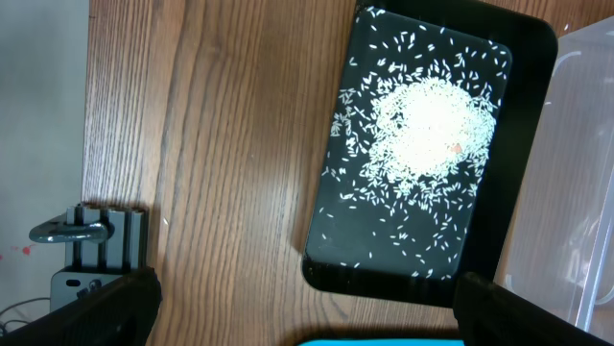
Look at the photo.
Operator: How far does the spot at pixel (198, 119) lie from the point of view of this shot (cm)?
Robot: 28.1 cm.
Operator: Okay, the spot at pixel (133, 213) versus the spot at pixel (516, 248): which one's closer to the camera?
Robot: The spot at pixel (133, 213).
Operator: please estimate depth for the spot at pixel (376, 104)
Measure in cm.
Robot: 29.6 cm.
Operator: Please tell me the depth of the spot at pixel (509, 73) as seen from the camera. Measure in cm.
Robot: 30.8 cm.
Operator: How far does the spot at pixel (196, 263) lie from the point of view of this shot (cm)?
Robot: 29.8 cm.
